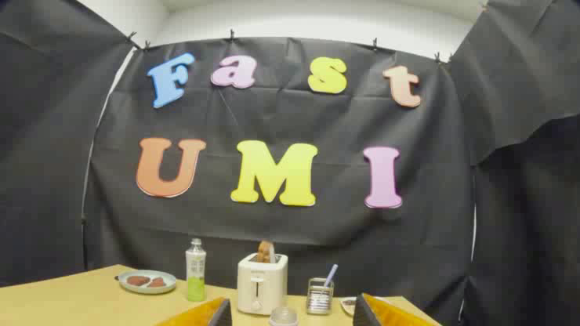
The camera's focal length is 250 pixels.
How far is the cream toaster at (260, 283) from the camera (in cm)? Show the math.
Actual size ≈ 12.8 cm
Opposite edges: (237, 282), (286, 285)
Size in the image = √((286 - 237)² + (285 - 282)²) = 49 px
Depth = focal length · actual size / size in the image = 250 · 12.8 / 49 = 65.3 cm
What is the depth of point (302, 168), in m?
0.953
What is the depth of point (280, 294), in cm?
63.6
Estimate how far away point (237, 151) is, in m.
0.970
